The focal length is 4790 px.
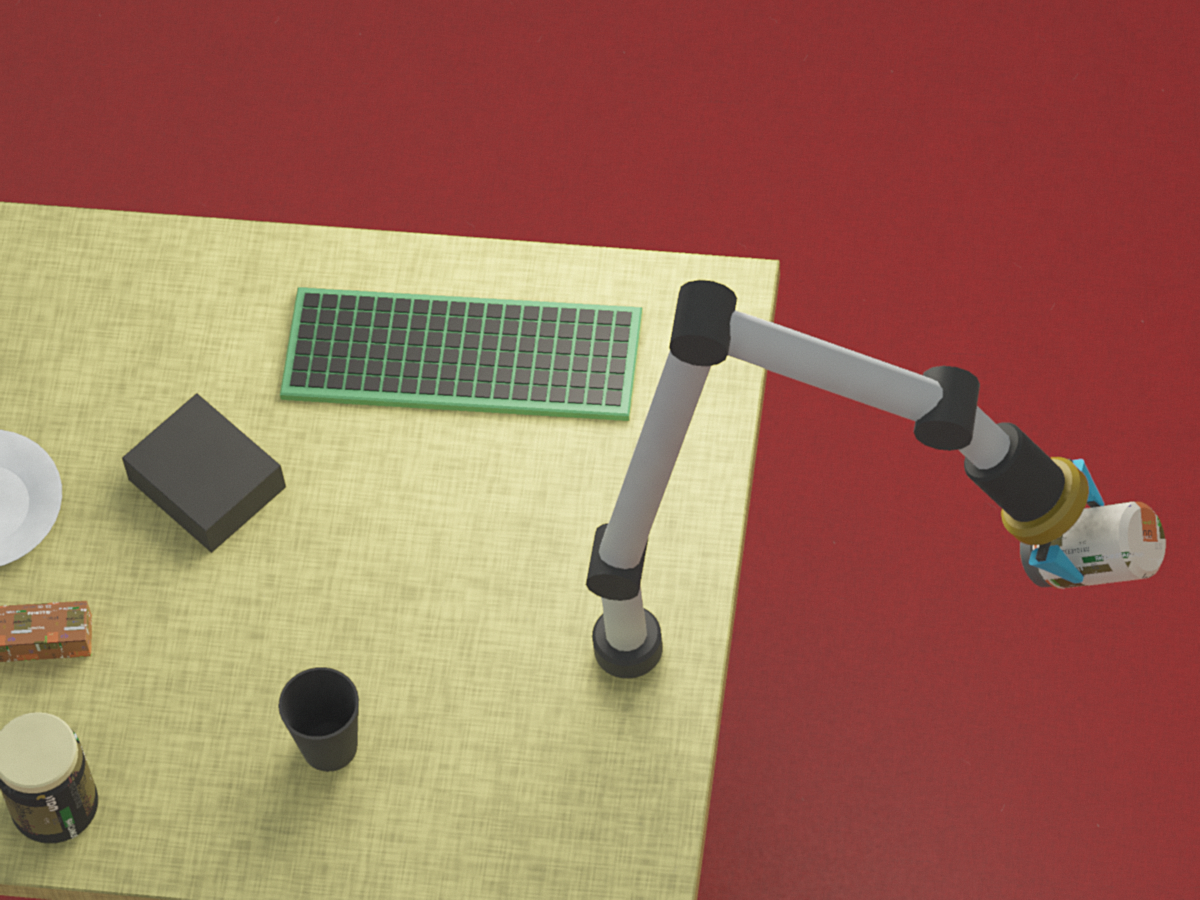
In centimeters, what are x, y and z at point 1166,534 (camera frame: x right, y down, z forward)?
(66.8, 10.0, 564.5)

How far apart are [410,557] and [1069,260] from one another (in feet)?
4.442

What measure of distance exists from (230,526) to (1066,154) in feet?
5.057

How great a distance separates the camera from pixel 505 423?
15.906ft

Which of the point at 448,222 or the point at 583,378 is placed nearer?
the point at 583,378

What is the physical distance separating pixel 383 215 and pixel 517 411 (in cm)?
114.2

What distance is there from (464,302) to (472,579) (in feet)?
1.032

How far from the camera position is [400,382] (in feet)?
15.960

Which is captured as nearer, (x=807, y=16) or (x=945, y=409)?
(x=945, y=409)

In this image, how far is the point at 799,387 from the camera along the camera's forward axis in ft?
18.962

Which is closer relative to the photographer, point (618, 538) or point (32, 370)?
point (618, 538)

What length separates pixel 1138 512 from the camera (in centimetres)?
433.6

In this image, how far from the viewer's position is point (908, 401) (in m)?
4.208

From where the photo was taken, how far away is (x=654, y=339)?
192.38 inches

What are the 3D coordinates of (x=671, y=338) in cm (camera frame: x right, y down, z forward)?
(6.2, -9.6, 412.9)

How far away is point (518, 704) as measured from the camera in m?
4.687

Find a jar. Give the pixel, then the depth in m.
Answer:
(46, 778), 4.542 m

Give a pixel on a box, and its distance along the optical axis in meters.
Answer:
(204,472), 4.789 meters

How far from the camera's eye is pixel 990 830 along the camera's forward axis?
5468 mm
